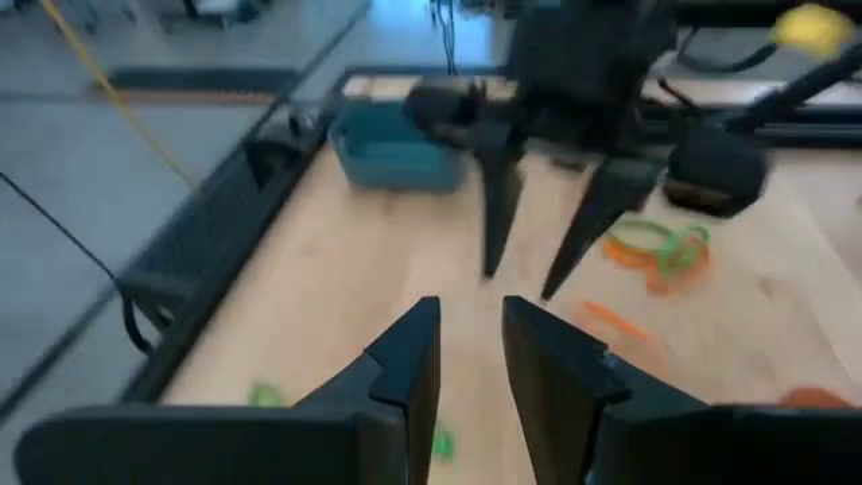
[request] How far away from the fingertips is the teal basket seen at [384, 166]?
[1] 0.776 m
[2] 0.377 m
[reply] 2
